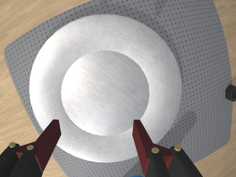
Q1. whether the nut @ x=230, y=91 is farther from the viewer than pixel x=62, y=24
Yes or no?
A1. yes

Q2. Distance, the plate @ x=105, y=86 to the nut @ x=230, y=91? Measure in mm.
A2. 252 millimeters

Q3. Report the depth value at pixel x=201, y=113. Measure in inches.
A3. 9.5 inches

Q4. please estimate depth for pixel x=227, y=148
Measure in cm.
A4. 27.9 centimeters

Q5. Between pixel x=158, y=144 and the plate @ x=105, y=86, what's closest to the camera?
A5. the plate @ x=105, y=86

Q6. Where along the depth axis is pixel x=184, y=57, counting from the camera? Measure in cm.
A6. 21.3 centimeters

